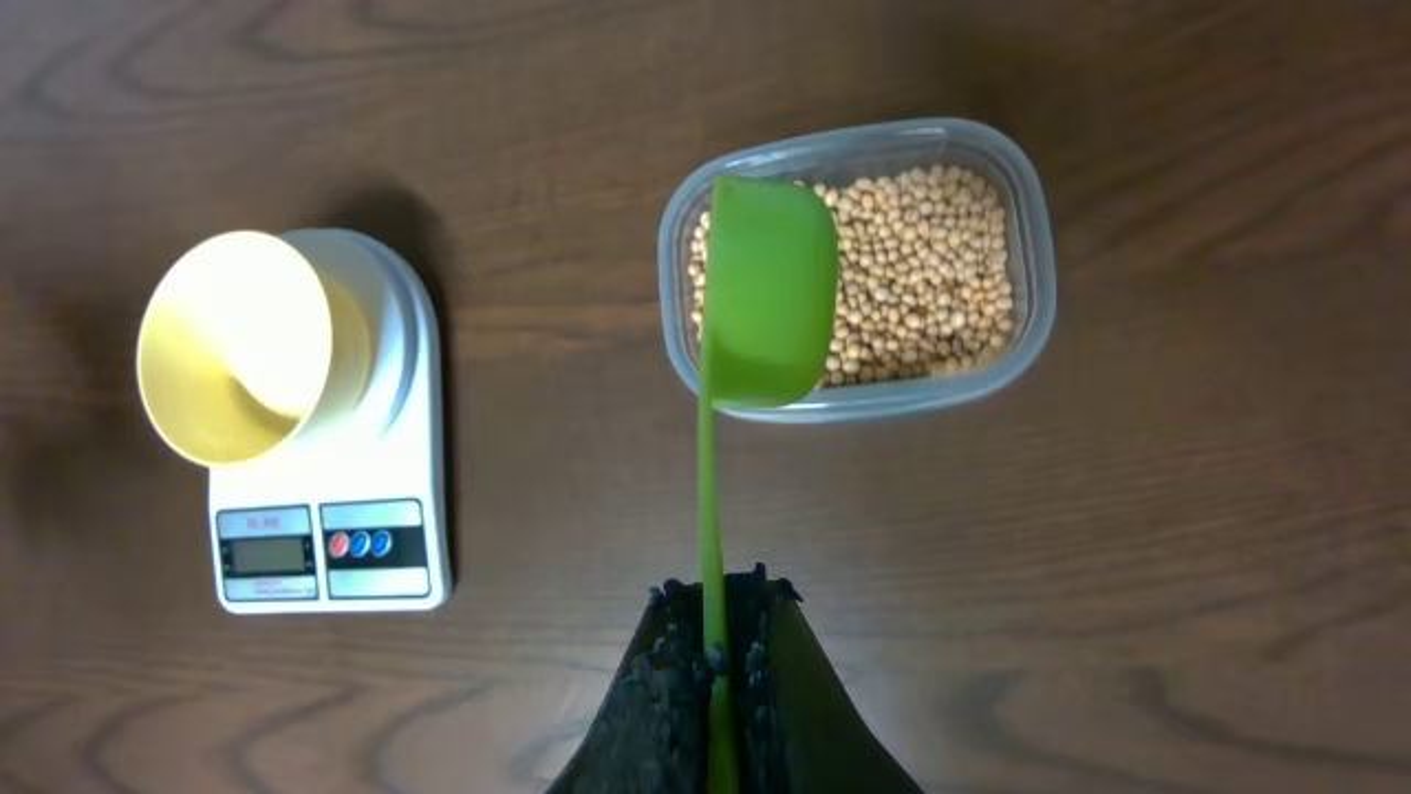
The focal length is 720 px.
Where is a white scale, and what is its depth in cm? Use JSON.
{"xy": [331, 510], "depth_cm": 40.5}
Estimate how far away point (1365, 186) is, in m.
0.318
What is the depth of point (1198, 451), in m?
0.323
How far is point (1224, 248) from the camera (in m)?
0.329
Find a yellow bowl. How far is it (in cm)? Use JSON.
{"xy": [252, 340], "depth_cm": 39.6}
